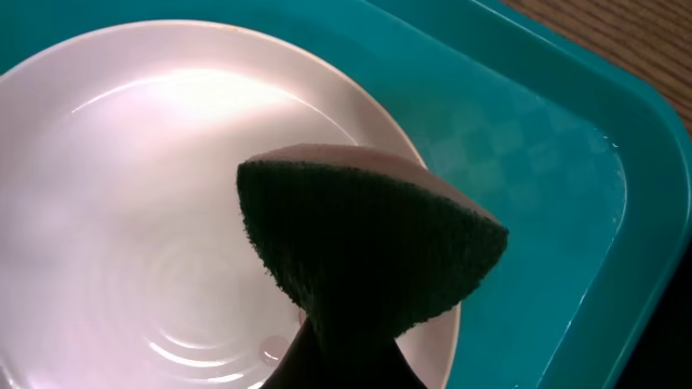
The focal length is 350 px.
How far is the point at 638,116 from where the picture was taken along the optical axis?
0.131m

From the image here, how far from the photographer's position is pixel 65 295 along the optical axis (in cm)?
13.6

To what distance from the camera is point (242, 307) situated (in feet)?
0.457

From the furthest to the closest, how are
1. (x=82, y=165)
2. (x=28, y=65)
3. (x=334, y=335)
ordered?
(x=82, y=165) → (x=28, y=65) → (x=334, y=335)

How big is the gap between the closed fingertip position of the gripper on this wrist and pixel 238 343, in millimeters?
66

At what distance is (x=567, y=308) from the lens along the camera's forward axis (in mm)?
145

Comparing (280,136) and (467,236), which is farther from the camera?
(280,136)

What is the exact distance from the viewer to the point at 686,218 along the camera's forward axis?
0.420 ft

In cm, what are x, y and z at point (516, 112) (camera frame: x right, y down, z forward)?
(7.1, -3.3, 14.2)

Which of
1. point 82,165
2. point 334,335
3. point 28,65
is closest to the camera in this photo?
point 334,335

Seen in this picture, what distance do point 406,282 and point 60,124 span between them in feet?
0.458

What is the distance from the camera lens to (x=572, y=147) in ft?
0.469

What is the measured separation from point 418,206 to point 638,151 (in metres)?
0.124

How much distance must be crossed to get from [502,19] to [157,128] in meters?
0.135

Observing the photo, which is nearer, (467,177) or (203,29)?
(203,29)

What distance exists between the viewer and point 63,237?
13.5 centimetres

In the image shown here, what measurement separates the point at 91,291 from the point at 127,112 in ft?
0.234

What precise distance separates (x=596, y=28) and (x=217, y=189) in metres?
0.167

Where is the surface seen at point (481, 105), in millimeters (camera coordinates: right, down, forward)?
(56, -36, 142)

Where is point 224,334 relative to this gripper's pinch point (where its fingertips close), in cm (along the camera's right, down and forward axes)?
(-4.7, 2.2, 4.5)

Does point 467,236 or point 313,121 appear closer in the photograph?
point 467,236

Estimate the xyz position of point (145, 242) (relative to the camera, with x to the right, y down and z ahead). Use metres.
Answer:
(-0.078, 0.020, 0.137)

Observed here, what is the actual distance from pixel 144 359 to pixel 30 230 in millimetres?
66

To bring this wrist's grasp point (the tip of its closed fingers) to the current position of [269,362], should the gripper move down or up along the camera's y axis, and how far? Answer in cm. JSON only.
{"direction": "down", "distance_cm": 3.3}

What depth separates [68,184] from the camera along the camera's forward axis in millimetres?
134

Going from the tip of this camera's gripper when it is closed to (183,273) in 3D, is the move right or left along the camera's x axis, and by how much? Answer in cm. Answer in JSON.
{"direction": "left", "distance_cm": 6.3}

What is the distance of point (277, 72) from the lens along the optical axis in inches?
5.16
